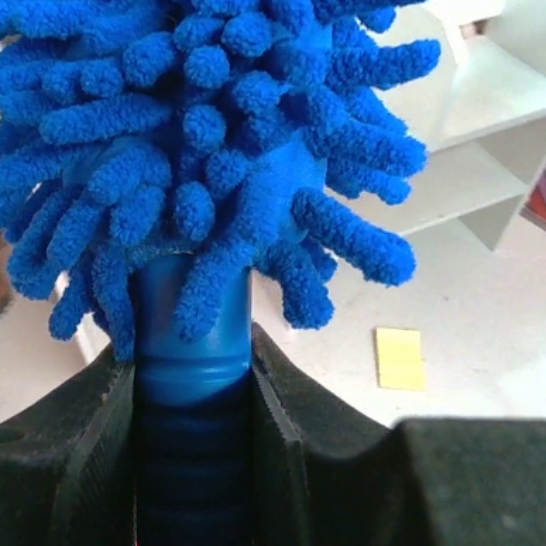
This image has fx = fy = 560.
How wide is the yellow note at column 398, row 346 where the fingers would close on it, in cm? Around 5.3 centimetres.
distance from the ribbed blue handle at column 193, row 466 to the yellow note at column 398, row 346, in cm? Around 61.9 centimetres.
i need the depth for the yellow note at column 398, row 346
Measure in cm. Around 67.4 centimetres.
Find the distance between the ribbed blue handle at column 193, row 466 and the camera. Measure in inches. Around 4.3 inches.
